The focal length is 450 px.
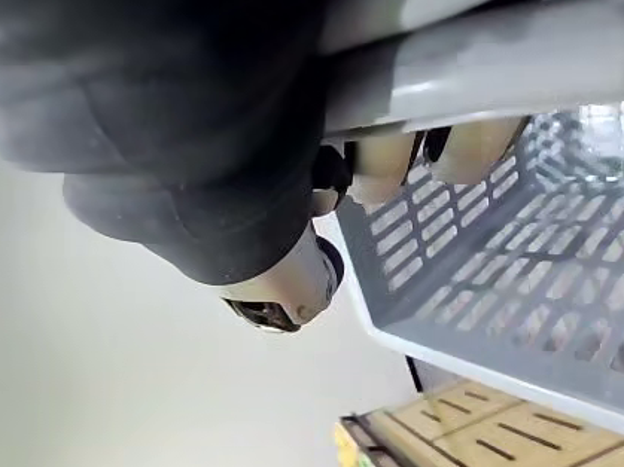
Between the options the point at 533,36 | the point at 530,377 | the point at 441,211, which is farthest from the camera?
the point at 441,211

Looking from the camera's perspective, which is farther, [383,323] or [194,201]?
[383,323]

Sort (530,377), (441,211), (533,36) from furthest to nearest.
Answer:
(441,211) → (530,377) → (533,36)

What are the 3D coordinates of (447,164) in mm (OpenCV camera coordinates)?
(31, -16, 104)

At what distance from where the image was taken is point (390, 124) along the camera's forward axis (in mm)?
76

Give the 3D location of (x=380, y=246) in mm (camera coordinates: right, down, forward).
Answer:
(46, 8, 304)

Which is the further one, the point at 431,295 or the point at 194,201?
the point at 431,295

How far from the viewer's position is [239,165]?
0.217 feet

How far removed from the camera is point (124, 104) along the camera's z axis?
0.175 feet

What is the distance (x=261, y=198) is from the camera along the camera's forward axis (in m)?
0.071

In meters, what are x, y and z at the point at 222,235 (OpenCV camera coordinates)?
(-0.015, 0.000, 0.074)

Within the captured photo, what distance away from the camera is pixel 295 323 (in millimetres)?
115

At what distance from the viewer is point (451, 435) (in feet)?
4.003

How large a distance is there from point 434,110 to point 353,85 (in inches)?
0.53

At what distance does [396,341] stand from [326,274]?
0.201 meters

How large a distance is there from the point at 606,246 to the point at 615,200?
5.8 centimetres

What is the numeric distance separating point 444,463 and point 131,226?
1186 mm

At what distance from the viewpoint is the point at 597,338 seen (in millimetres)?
239

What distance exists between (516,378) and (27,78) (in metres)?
0.255

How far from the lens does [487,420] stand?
1.221 m

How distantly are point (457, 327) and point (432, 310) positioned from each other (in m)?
0.026

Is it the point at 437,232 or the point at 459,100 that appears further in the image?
the point at 437,232

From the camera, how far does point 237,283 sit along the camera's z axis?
90mm
